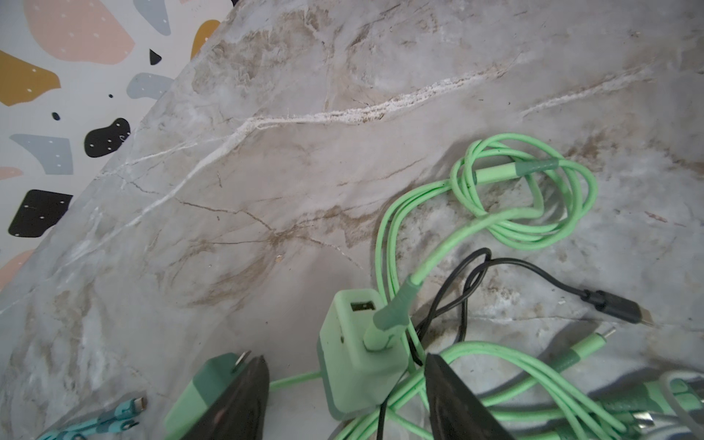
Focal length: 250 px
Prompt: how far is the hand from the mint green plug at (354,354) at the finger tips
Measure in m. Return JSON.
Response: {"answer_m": 0.005}

